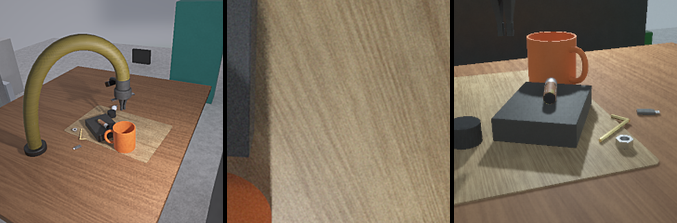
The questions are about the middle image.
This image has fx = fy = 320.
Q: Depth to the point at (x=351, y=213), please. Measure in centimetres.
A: 24.4
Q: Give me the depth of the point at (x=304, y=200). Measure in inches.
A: 9.2
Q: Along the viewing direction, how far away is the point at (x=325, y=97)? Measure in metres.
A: 0.203
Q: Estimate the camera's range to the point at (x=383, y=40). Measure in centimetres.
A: 19.4
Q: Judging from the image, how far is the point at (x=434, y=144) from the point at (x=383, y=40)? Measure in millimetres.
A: 82
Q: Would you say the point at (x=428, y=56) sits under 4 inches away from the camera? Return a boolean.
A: false
